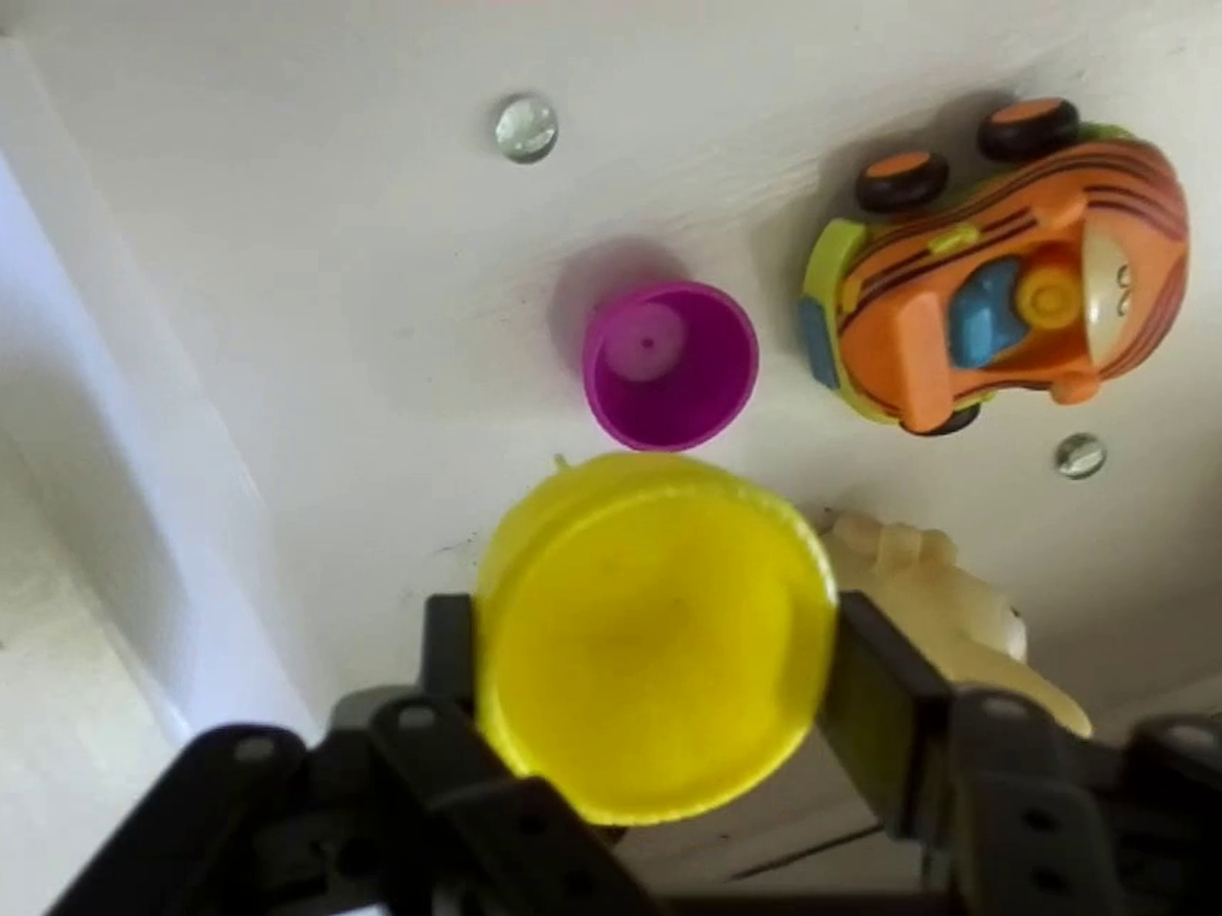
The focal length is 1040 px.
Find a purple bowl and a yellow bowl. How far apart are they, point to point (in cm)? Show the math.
Purple bowl: pixel (671, 367), depth ~ 38.5 cm
Yellow bowl: pixel (660, 653), depth ~ 16.6 cm
Difference in the image plane ~ 9.0 cm
Depth difference = 38.5 - 16.6 = 21.9 cm
Straight-line distance = sqrt(difference in the image plane**2 + depth difference**2) = sqrt(9.0**2 + 21.9**2) = 23.7 cm
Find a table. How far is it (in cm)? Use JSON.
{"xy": [341, 186], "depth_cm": 34.7}
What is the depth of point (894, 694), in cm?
13.4
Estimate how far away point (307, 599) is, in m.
0.419
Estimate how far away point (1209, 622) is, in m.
0.475
